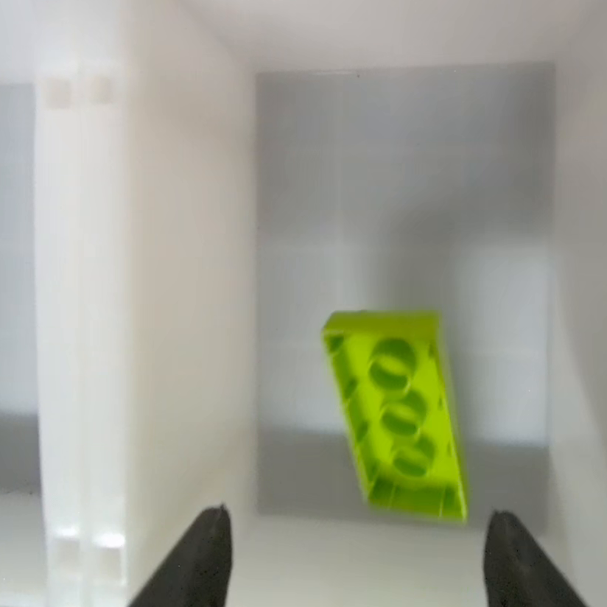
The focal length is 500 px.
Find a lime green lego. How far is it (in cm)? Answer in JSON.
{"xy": [395, 414], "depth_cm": 13.1}
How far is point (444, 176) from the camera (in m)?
0.161
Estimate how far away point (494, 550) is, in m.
0.087
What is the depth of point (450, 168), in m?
0.160
